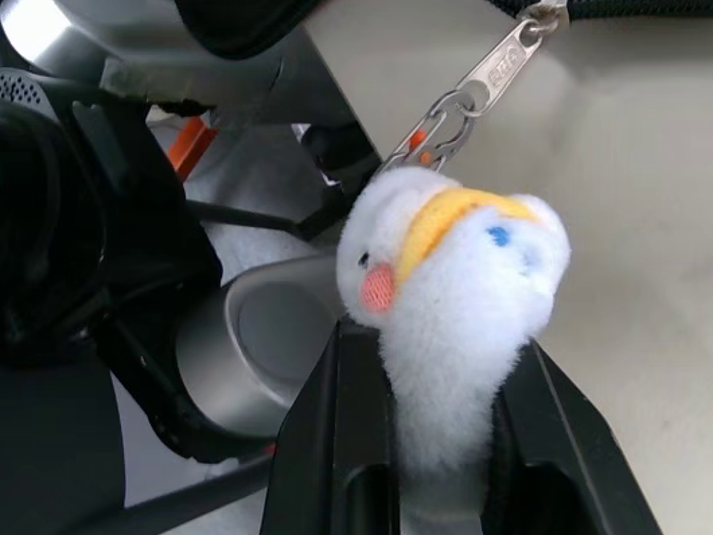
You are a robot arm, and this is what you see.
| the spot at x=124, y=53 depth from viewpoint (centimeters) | 30.9 |
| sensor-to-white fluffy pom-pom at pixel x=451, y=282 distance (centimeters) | 6.7 |
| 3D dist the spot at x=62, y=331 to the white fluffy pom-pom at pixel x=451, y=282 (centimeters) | 19.6 |
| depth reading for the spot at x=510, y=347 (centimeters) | 6.7 |
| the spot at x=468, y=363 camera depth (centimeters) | 6.6 |
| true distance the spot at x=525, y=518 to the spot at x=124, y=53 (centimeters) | 32.9 |
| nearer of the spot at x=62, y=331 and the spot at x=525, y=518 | spot at x=525, y=518 |
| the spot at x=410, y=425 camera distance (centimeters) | 6.8 |
